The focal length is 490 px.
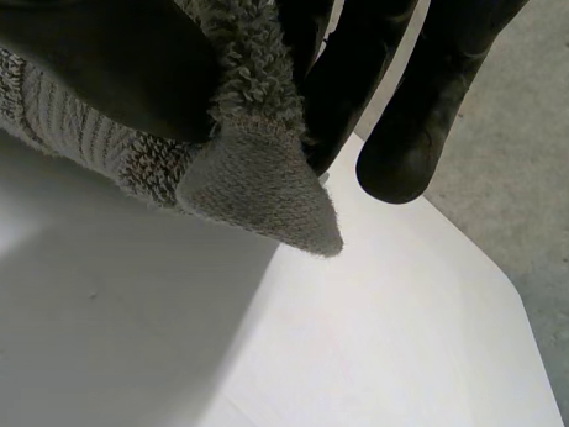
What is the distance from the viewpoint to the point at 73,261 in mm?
194

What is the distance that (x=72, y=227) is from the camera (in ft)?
0.679

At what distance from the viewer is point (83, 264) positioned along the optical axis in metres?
0.197

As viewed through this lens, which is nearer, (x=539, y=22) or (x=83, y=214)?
(x=83, y=214)

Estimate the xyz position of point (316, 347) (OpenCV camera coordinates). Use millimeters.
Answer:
(17, 73, 271)

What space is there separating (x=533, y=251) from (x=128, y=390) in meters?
0.649

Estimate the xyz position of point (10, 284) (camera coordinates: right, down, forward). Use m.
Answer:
(-0.099, 0.026, 0.167)

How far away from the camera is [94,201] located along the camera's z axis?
0.229m

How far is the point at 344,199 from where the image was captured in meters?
0.467

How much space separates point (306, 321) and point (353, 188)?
0.253 meters

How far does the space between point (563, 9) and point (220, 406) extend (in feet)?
2.007

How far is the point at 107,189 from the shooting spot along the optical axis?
24.3 cm

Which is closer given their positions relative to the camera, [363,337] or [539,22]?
[363,337]

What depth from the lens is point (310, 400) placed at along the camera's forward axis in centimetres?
23.8

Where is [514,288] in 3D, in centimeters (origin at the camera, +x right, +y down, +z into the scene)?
(30.6, 10.0, 67.8)

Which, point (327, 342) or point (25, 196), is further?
point (327, 342)

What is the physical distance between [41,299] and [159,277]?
61mm

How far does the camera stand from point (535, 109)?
63.1 cm

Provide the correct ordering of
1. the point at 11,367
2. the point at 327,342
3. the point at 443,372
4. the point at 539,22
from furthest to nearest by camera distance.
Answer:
1. the point at 539,22
2. the point at 443,372
3. the point at 327,342
4. the point at 11,367

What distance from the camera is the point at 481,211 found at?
68.9 cm

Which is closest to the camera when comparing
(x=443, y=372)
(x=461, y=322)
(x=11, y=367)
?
(x=11, y=367)

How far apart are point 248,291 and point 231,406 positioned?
0.072m

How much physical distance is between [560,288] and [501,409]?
38.2 centimetres
